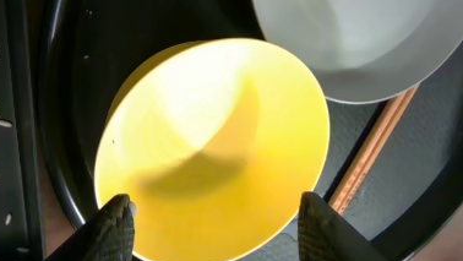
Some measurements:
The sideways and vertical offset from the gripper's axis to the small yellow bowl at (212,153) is 0.2 centimeters left and 7.3 centimeters down.
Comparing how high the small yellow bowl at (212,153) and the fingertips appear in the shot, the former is higher.
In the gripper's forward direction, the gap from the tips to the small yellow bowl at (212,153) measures 12.1 centimeters.
